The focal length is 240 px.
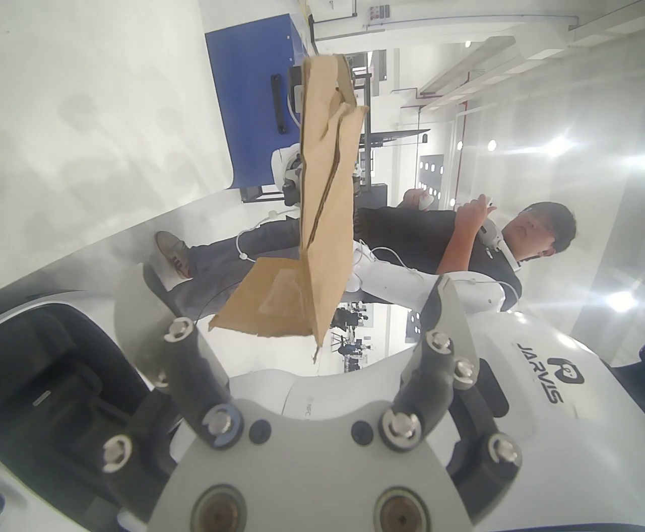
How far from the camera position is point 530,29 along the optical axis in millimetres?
3893

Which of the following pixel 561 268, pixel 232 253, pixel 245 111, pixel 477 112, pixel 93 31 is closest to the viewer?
pixel 93 31

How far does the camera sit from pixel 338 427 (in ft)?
0.205

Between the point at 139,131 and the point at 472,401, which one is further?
the point at 139,131

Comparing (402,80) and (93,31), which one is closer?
(93,31)

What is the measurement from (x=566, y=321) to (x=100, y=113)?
226.83 inches

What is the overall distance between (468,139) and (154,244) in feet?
26.239

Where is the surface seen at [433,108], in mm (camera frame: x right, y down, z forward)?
(3513, -4606, 6827)

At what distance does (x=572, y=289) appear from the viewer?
11.918 ft

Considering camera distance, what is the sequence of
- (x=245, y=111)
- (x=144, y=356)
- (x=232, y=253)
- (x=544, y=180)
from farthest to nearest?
1. (x=544, y=180)
2. (x=232, y=253)
3. (x=245, y=111)
4. (x=144, y=356)

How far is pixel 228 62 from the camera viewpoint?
595mm

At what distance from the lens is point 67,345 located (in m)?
0.555

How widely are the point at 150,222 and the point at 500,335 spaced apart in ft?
4.512

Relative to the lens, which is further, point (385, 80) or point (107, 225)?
point (385, 80)

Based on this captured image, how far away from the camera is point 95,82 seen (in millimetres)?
285

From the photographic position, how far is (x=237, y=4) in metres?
2.056

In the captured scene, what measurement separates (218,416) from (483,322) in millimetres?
370

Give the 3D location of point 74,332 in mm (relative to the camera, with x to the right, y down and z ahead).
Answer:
(-583, 163, 555)

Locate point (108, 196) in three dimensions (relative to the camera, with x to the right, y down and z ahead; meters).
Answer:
(-0.275, -0.093, 0.311)

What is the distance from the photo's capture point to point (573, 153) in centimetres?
382.3

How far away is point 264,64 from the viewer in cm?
59.6

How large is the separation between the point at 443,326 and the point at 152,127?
1.636ft

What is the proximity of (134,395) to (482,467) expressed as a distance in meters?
0.833
